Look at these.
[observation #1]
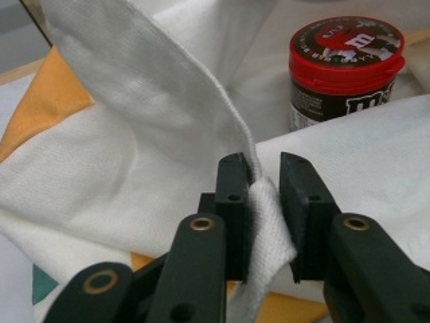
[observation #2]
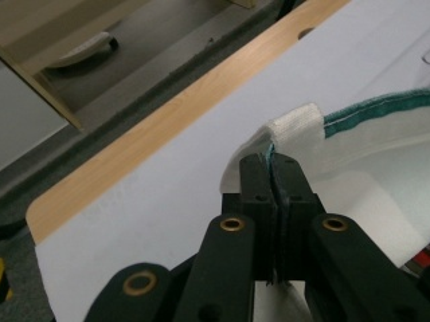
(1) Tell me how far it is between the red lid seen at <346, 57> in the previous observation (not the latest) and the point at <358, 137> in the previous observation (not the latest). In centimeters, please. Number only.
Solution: 4.9
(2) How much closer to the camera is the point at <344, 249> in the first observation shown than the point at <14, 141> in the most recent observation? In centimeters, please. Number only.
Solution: 119.6
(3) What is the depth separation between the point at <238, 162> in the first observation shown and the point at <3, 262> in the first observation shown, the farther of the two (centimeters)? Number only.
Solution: 10.6
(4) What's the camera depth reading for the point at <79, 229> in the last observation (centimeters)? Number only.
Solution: 38.4
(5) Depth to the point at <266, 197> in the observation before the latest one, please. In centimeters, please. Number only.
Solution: 9.0
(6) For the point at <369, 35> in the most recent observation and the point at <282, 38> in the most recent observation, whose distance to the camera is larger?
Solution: point at <282, 38> in the most recent observation
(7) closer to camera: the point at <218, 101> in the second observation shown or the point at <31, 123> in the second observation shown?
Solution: point at <218, 101> in the second observation shown
